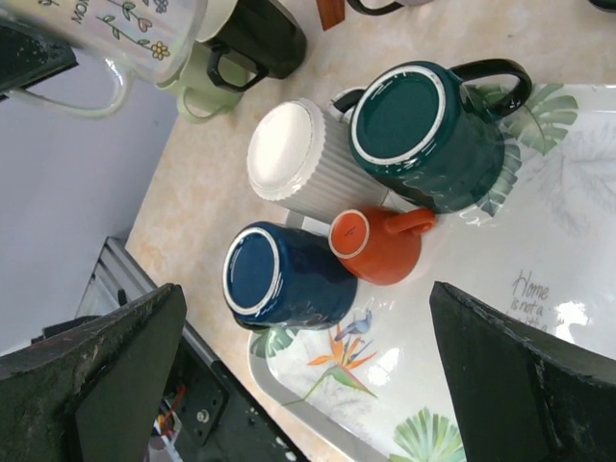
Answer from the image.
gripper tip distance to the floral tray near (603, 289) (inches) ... 8
